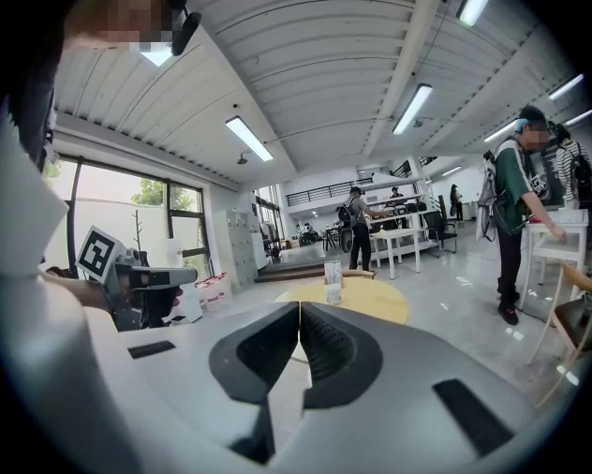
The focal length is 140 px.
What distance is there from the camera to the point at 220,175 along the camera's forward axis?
10.986 ft

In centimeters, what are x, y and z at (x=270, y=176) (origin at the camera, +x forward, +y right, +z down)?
(392.5, -76.1, -177.2)

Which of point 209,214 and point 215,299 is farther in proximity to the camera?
point 209,214

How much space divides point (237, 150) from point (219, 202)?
1490 millimetres

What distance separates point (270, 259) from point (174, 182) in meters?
3.583

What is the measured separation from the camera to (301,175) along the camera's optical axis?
3797 millimetres

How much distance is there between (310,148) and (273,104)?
1530 mm

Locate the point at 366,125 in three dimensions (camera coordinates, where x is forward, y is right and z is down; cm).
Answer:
(217.7, 139.5, -222.4)

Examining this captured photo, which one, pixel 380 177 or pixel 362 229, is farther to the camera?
pixel 380 177

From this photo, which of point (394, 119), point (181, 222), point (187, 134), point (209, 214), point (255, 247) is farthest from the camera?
point (255, 247)

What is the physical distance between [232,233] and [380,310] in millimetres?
3185

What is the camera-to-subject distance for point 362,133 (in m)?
2.472

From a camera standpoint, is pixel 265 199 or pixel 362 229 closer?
pixel 362 229

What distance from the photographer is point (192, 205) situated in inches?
113.08

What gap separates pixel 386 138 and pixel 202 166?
435.6 centimetres

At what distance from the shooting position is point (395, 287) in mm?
1784

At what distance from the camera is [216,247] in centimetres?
305.1

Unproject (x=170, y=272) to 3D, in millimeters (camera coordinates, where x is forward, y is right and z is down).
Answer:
(172, -192, 54)

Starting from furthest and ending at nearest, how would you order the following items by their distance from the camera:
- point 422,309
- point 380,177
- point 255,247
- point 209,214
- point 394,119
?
point 380,177
point 255,247
point 209,214
point 394,119
point 422,309

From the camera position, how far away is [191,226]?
2.842 m

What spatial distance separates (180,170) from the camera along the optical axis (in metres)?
2.238

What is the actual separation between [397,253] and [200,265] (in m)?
4.567

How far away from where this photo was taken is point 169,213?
221.5 centimetres
